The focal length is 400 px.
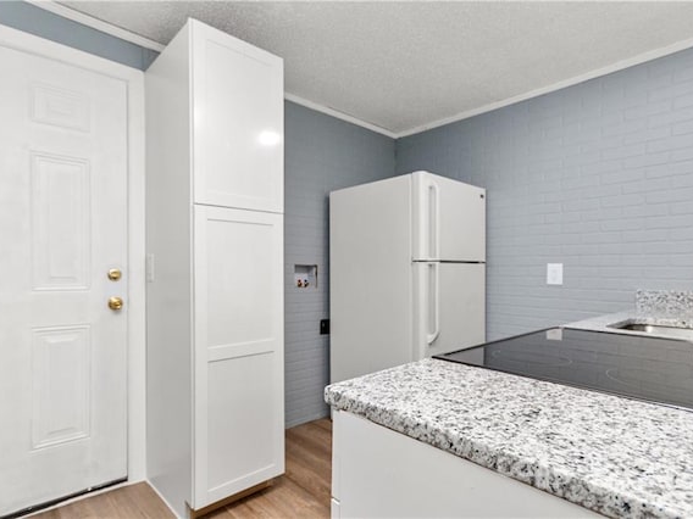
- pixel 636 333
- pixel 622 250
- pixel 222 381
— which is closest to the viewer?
pixel 636 333

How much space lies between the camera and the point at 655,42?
2088mm

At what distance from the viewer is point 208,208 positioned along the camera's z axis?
167 cm

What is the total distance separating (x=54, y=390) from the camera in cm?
171

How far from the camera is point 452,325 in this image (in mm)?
2526

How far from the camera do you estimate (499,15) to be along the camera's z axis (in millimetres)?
1854

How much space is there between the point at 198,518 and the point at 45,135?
1790mm

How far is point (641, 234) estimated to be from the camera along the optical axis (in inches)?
86.9

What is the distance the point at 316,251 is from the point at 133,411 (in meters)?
1.48

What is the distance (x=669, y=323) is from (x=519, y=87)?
1.61 meters

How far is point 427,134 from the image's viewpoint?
10.7ft

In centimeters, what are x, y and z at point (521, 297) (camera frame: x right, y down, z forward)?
(116, 25, 268)

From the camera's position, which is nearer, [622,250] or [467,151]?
[622,250]

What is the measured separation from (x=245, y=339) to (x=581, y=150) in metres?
2.22

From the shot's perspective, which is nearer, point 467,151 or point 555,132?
point 555,132

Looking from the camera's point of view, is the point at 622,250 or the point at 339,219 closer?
the point at 622,250

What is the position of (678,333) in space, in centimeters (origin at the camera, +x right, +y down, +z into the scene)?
(142, 32, 175)

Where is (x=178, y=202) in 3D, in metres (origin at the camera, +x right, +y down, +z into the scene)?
(-0.73, -0.25, 1.71)

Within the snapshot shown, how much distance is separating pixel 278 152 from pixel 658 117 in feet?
6.63

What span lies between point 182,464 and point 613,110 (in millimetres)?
2896

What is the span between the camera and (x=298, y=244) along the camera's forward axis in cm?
272

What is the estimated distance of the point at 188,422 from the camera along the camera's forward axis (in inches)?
64.7

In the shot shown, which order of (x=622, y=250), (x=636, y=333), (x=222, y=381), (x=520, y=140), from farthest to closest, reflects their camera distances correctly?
(x=520, y=140) > (x=622, y=250) > (x=222, y=381) > (x=636, y=333)
